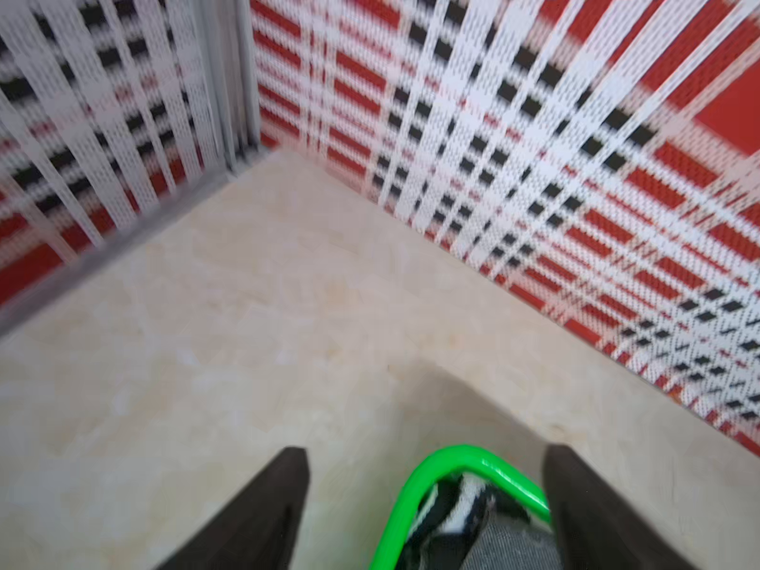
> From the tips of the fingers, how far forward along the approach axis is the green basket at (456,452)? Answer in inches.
Still 4.9 inches.
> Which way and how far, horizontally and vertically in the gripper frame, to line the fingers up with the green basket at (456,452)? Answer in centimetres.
The gripper should go 3.1 centimetres to the right and 16.4 centimetres down.
